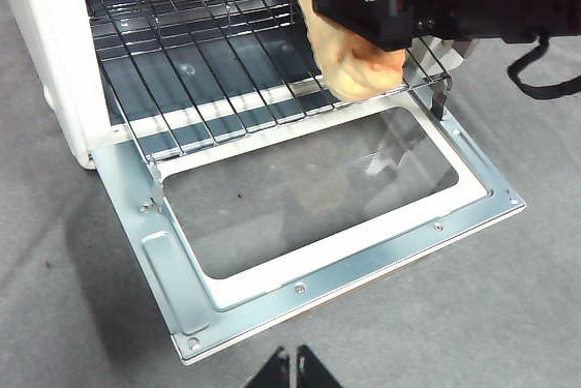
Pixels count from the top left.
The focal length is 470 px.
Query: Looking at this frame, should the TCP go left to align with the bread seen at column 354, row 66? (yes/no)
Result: No.
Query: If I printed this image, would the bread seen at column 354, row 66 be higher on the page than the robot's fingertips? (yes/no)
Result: Yes.
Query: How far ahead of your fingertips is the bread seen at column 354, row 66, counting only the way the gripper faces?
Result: About 18.2 centimetres.
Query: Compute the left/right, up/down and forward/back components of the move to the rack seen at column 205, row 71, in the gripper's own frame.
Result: 7.5 centimetres to the left; 7.2 centimetres up; 31.0 centimetres forward.
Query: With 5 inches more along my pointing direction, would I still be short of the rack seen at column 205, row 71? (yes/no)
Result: Yes.
